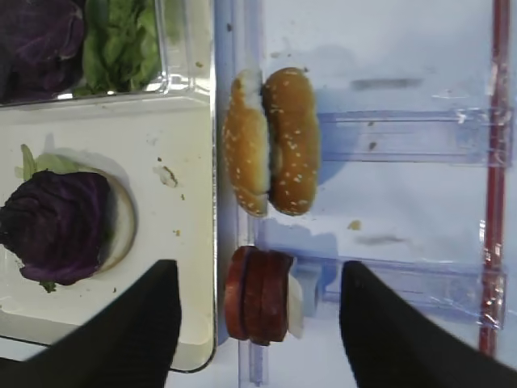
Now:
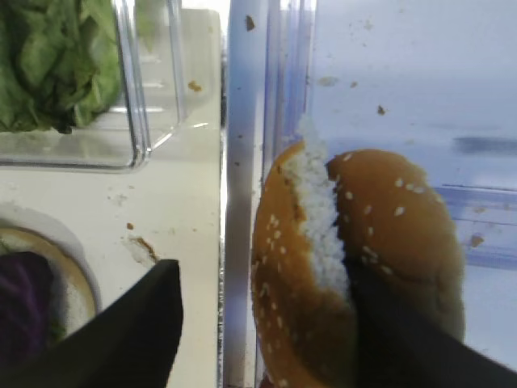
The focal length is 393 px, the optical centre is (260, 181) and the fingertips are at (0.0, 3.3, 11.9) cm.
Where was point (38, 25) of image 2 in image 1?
[113, 33]
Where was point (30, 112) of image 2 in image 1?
[106, 80]
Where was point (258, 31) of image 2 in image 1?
[234, 31]
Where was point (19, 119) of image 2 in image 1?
[100, 83]
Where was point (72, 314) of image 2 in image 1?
[119, 220]
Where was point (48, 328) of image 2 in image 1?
[104, 227]
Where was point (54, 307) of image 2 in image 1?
[108, 217]
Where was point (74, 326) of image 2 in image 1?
[120, 229]
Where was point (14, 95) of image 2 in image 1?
[98, 68]
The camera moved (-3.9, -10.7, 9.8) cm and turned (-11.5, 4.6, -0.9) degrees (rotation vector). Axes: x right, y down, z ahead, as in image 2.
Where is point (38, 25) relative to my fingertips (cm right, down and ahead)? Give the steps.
In image 1: (113, 33)
Lens distortion: small
With the camera's turn undone = (113, 33) rotated by (11.5, -4.6, 0.9) degrees = (61, -77)
Parallax in y = -77 − 25 = -102 px
Pixels from centre = -77 − 181 = -258 px
Depth = (focal length × move down − pixels from centre × move ahead) / parallax = (393 × (-10.7) − (-258) × 9.8) / (-102) = (-4205.1 − (-2528.4)) / (-102) = -1676.7 / (-102) = 16.4 cm
Right of the camera = (x − centre x) × depth / focal length = (38 − 260) × 16.4 / 393 = -9.3 cm
Down from the camera = (y − centre y) × depth / focal length = (25 − 181) × 16.4 / 393 = -6.5 cm
From the fingertips = (right, down, depth) − fingertips = (-9.3, -6.5, 16.4) − (0.0, 3.3, 11.9) = (-9.3, -9.8, 4.5) cm
Between the fingers? no
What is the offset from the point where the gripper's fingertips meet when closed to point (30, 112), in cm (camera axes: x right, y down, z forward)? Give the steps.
In image 1: (106, 80)
Lens distortion: small
With the camera's turn undone = (106, 80) rotated by (11.5, -4.6, 0.9) degrees = (57, -19)
Parallax in y = -19 − 112 = -131 px
Pixels from centre = -19 − 181 = -200 px
Depth = (focal length × move down − pixels from centre × move ahead) / parallax = (393 × (-10.7) − (-200) × 9.8) / (-131) = (-4205.1 − (-1960)) / (-131) = -2245.1 / (-131) = 17.1 cm
Right of the camera = (x − centre x) × depth / focal length = (30 − 260) × 17.1 / 393 = -10.0 cm
Down from the camera = (y − centre y) × depth / focal length = (112 − 181) × 17.1 / 393 = -3.0 cm
From the fingertips = (right, down, depth) − fingertips = (-10.0, -3.0, 17.1) − (0.0, 3.3, 11.9) = (-10.0, -6.3, 5.2) cm
Between the fingers? no
